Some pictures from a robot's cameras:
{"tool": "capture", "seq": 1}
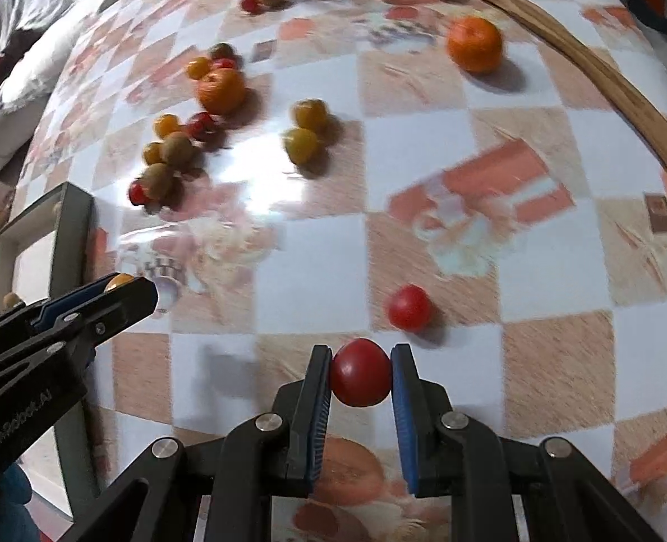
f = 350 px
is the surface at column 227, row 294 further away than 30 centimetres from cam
no

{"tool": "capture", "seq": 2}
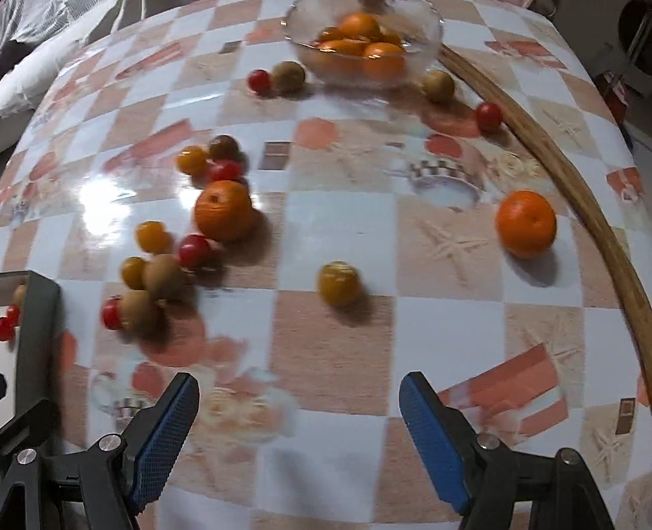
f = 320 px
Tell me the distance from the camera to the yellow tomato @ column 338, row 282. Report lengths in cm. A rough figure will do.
about 15 centimetres

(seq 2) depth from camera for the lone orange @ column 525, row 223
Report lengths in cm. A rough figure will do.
about 15 centimetres

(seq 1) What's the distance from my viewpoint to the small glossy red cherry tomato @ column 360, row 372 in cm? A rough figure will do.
about 10 centimetres

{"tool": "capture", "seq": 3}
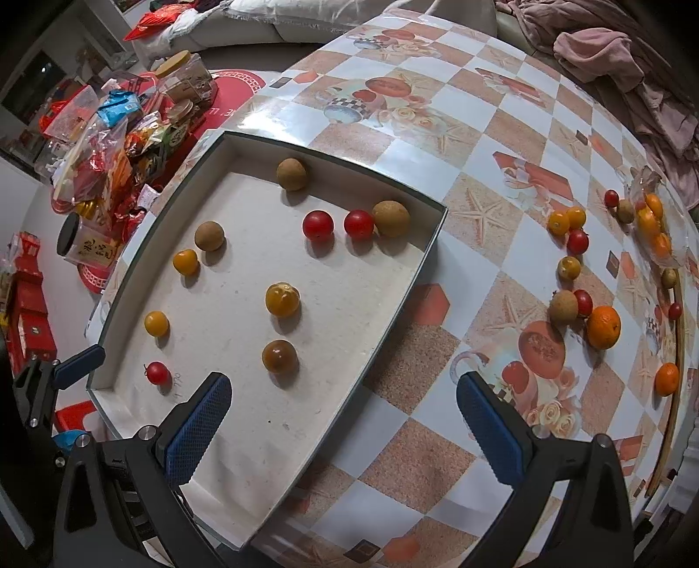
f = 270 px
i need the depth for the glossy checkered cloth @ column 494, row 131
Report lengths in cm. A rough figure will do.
about 20 centimetres

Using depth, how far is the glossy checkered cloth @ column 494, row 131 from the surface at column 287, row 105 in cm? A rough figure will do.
about 22 centimetres

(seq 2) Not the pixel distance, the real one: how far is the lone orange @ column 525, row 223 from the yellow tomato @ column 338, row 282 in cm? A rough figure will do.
about 11 centimetres

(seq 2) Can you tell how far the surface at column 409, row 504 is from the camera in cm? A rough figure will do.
about 13 centimetres

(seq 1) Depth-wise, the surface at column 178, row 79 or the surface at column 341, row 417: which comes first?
the surface at column 341, row 417

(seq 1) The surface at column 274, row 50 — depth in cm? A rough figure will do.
about 23 centimetres

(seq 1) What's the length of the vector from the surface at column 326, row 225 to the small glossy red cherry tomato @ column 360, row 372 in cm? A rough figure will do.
about 10 centimetres

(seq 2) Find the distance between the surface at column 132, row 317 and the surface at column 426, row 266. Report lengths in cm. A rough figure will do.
about 17 centimetres

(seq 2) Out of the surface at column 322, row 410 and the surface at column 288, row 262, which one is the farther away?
the surface at column 288, row 262

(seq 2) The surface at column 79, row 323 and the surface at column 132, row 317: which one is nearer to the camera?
the surface at column 132, row 317

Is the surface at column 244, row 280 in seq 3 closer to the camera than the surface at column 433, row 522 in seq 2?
no

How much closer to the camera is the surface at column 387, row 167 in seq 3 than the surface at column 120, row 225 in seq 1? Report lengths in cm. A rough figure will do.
4 centimetres

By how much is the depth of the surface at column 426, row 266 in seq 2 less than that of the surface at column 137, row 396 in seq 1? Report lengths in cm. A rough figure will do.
3 centimetres

